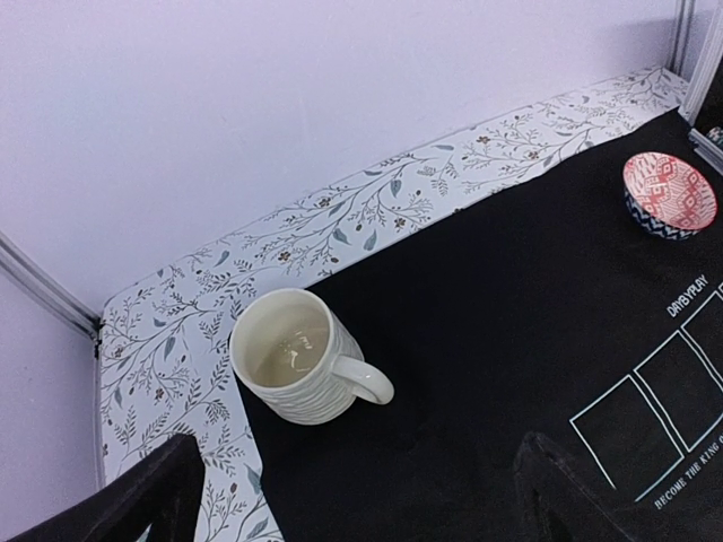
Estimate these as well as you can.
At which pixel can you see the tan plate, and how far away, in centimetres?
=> I can't tell, because I don't see any tan plate.
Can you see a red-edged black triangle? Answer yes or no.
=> no
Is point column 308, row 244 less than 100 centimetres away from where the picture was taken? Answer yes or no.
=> yes
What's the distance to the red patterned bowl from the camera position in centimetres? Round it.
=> 35 centimetres
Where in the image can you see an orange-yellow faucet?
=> I can't answer that: there isn't an orange-yellow faucet in the photo.
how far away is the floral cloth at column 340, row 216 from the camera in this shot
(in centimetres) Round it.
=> 47 centimetres
